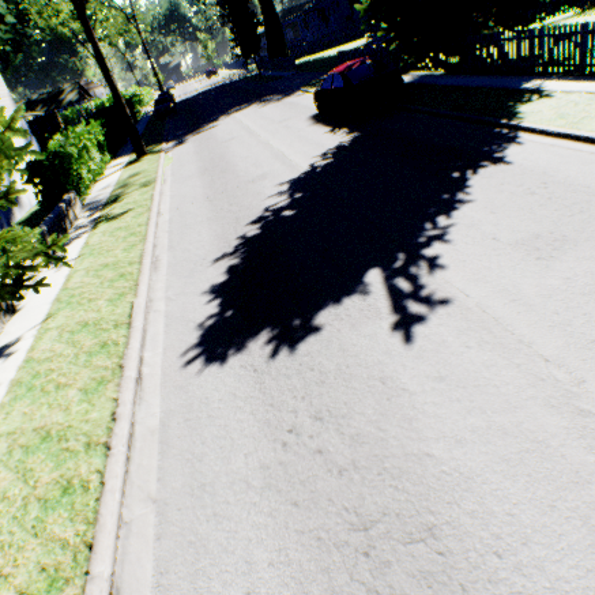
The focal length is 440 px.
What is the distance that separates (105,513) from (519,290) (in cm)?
512

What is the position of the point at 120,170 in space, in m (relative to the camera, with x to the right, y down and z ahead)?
(-8.63, -6.17, 20.42)

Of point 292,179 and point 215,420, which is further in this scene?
point 292,179

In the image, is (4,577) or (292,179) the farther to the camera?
(292,179)

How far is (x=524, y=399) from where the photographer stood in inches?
162

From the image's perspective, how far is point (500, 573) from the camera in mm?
3006

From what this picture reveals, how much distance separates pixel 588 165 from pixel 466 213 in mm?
2325

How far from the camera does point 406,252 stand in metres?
6.88

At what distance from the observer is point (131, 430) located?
502 centimetres

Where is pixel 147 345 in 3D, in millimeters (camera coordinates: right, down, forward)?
(-2326, 726, 6555)

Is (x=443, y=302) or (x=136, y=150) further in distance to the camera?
(x=136, y=150)

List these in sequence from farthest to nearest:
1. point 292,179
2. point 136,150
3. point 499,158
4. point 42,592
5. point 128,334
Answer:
1. point 136,150
2. point 292,179
3. point 499,158
4. point 128,334
5. point 42,592

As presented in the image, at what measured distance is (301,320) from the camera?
238 inches

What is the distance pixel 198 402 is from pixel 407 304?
2.91 metres

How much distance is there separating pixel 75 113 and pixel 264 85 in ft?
137

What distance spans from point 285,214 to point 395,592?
305 inches

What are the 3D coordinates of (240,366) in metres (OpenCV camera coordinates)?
(-0.75, 0.88, 5.53)

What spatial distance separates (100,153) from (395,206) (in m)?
18.8

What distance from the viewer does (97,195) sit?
1694 cm

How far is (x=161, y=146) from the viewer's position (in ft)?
76.9

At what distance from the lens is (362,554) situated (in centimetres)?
329

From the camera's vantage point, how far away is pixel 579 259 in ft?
18.5

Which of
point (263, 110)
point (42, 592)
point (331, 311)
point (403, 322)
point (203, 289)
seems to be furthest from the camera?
point (263, 110)
